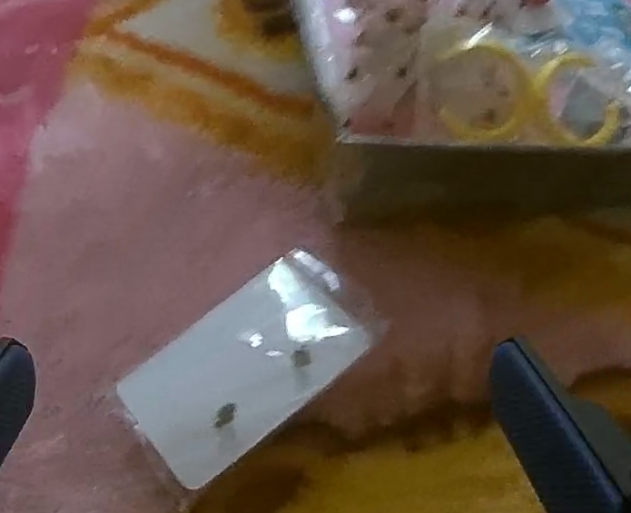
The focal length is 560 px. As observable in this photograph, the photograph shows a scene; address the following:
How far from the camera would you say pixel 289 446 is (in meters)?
0.147

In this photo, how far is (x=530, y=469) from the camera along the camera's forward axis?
0.095 metres

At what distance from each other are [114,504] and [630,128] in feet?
0.801

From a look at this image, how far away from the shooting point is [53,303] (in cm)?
16.7

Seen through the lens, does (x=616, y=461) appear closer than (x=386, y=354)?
Yes

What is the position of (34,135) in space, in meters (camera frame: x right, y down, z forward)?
(-0.114, -0.048, 0.204)

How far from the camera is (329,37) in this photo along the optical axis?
21.3cm

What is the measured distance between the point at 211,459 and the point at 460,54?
151 mm

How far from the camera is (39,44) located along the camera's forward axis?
0.769ft

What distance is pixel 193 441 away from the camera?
13.9 centimetres

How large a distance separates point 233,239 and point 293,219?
21 millimetres

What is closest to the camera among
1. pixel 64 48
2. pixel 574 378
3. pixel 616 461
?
pixel 616 461

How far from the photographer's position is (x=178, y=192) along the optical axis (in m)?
0.191

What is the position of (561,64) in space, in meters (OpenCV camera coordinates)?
(0.092, -0.067, 0.182)

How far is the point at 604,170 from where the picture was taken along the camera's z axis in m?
0.170

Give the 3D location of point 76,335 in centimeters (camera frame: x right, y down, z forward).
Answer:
(-7.3, 2.6, 16.2)

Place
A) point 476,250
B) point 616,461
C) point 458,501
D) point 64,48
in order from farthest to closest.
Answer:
point 64,48
point 476,250
point 458,501
point 616,461

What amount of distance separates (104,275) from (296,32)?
0.141m

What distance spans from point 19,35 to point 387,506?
0.862ft

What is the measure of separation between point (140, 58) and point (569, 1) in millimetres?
227

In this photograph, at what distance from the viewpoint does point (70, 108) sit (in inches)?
8.38

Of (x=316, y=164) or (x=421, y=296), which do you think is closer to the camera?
(x=421, y=296)

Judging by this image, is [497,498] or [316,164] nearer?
[497,498]
